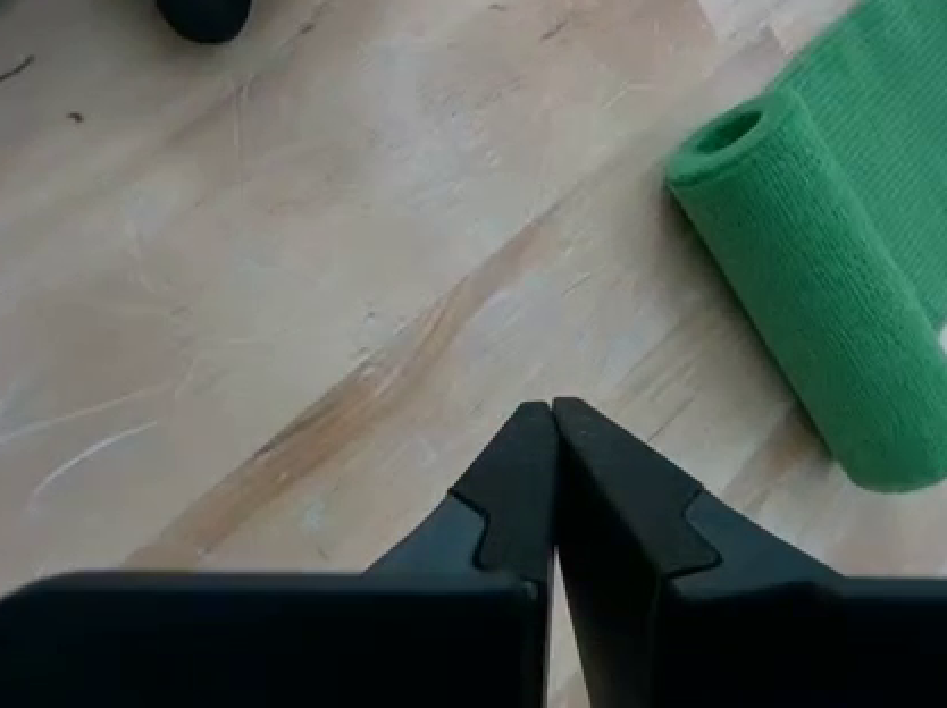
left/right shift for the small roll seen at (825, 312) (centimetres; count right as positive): +7
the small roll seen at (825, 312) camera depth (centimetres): 18
